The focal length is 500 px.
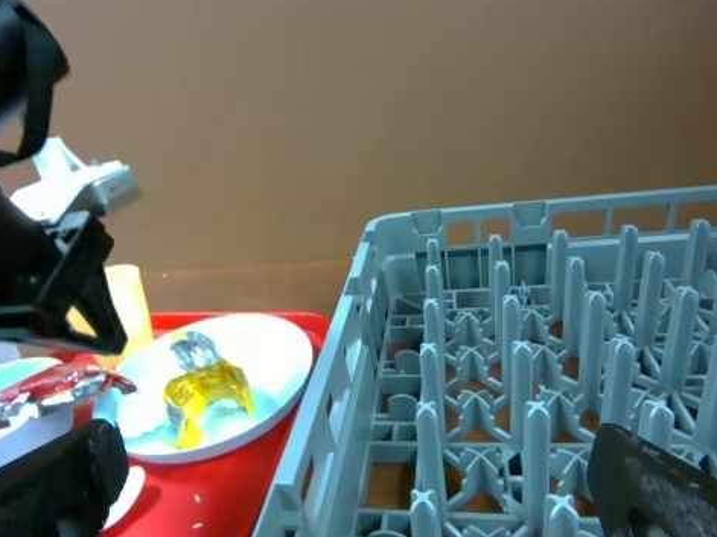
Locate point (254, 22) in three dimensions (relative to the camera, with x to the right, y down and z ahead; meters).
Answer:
(-0.117, -0.278, 0.550)

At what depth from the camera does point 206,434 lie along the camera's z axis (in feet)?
1.194

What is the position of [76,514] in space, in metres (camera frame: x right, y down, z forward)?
(-0.047, 0.041, 0.081)

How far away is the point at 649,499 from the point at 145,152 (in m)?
0.676

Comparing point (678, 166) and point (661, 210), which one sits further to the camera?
point (678, 166)

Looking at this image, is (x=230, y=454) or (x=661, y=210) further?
(x=661, y=210)

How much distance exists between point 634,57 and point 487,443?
1.424 ft

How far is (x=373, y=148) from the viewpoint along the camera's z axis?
1.941ft

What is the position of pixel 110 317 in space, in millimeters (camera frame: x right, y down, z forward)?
(-159, 31, 313)

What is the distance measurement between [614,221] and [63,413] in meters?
0.507

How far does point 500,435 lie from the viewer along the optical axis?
0.317 m

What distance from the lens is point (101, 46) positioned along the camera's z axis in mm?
588

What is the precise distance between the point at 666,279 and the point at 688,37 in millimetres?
263

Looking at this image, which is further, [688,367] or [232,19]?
[232,19]

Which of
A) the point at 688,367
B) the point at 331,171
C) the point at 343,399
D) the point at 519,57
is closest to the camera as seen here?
the point at 343,399

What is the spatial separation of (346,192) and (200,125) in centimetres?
20.1

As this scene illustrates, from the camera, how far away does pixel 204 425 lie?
1.215 ft

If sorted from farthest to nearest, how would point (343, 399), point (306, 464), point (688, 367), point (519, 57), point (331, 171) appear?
point (331, 171) → point (519, 57) → point (688, 367) → point (343, 399) → point (306, 464)

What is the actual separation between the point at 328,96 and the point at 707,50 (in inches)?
15.62

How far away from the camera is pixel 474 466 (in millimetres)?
294

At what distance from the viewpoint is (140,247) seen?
703 millimetres

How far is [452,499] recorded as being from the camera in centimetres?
28.7

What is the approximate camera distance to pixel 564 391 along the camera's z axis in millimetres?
350
